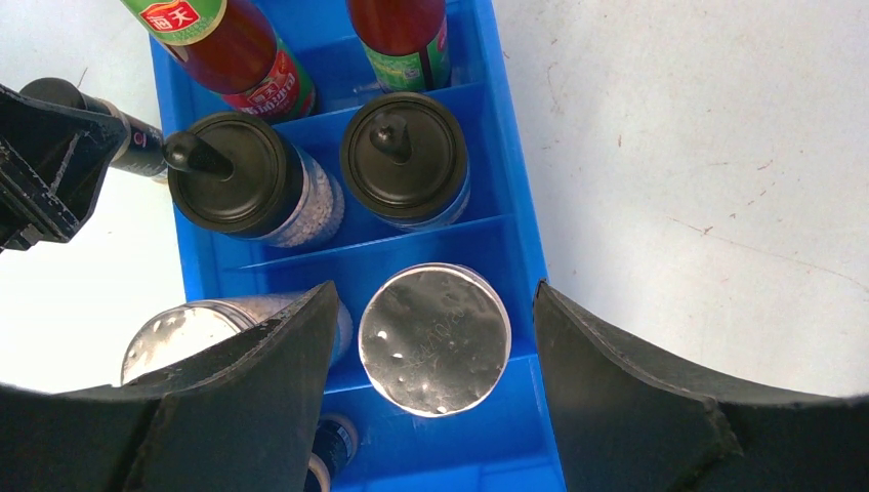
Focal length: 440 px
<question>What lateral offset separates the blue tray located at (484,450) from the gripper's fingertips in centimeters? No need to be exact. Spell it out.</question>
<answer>right by three centimetres</answer>
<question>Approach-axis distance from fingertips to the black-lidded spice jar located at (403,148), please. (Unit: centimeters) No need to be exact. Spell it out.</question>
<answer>seven centimetres</answer>
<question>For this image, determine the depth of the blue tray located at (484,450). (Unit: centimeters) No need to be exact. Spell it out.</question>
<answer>thirty-one centimetres</answer>
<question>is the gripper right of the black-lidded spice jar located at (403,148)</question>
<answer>yes</answer>
